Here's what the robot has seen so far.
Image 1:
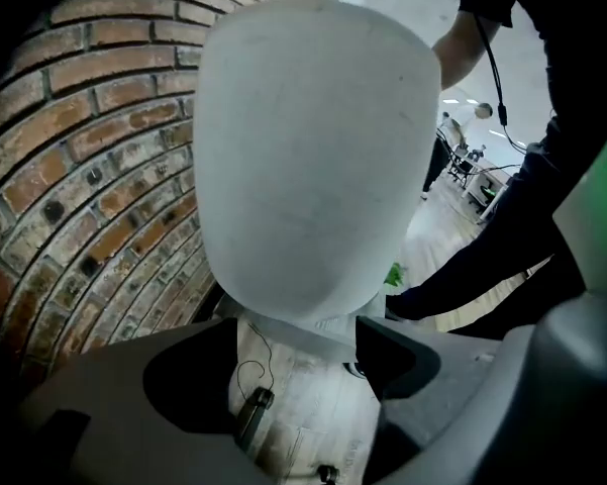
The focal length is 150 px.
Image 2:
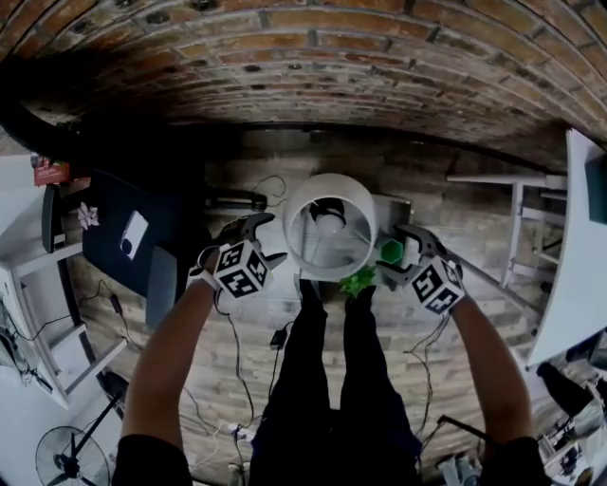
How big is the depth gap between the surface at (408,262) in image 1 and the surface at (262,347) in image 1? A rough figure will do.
45 cm
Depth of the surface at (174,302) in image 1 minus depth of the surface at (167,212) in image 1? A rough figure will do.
8 cm
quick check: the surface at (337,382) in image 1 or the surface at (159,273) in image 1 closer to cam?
the surface at (159,273) in image 1
